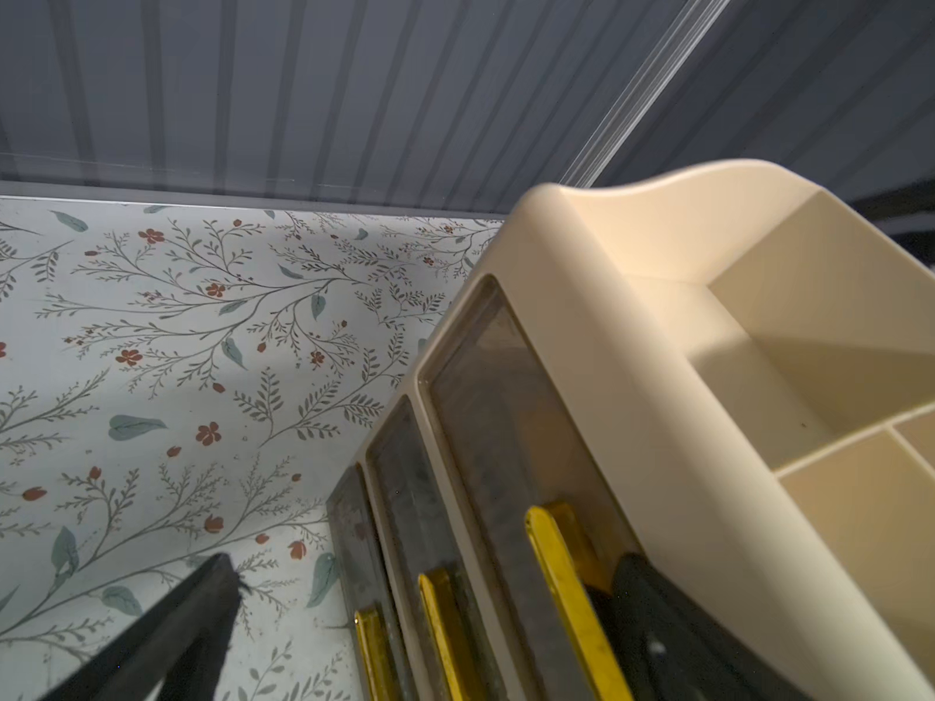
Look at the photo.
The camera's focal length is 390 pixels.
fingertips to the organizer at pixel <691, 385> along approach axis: 6 millimeters
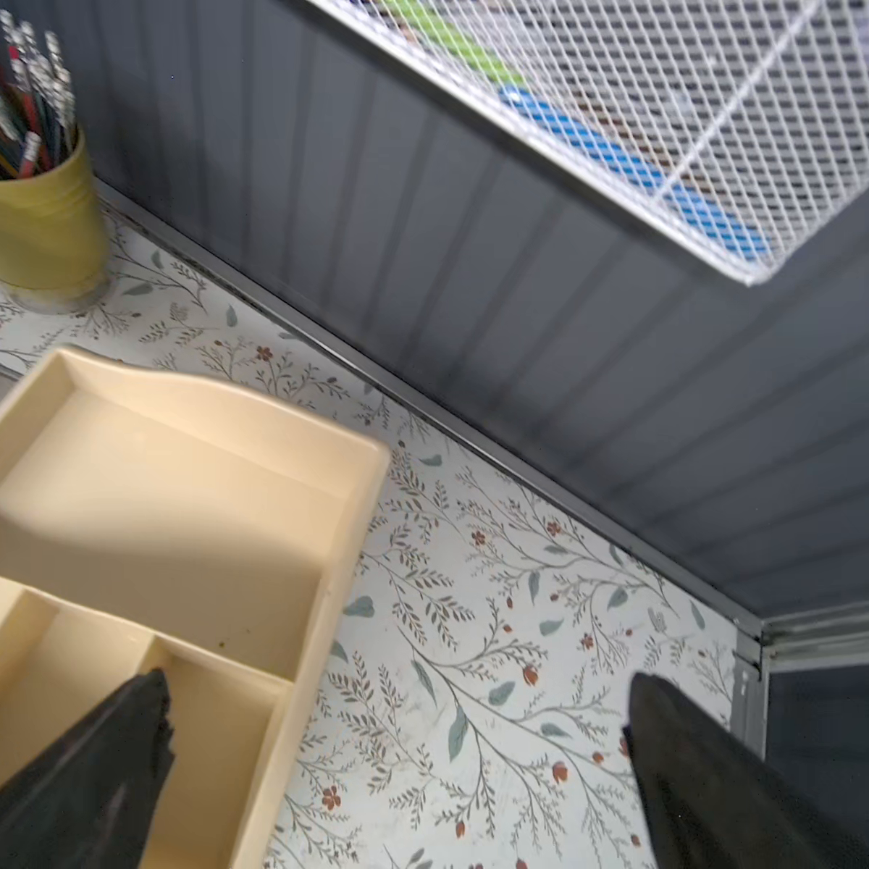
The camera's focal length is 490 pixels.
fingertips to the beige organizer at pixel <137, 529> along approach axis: 109 millimeters
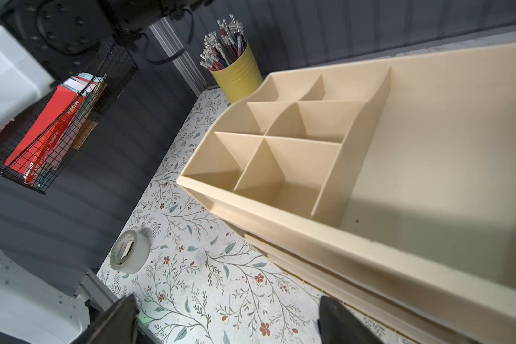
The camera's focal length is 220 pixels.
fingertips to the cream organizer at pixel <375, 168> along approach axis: 93 millimeters
